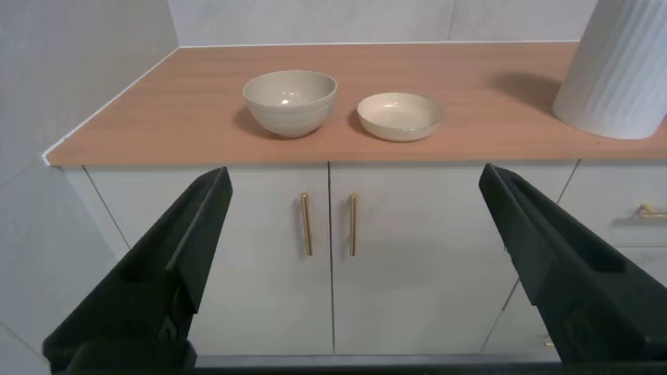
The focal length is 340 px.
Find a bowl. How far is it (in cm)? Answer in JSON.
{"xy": [290, 95], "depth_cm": 57.5}
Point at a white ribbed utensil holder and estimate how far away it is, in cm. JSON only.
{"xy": [610, 102], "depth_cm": 50.6}
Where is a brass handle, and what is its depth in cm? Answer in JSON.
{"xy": [304, 194], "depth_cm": 55.2}
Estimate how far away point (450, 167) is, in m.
0.527
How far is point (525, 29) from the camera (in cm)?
92.6
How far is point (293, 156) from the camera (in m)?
0.500
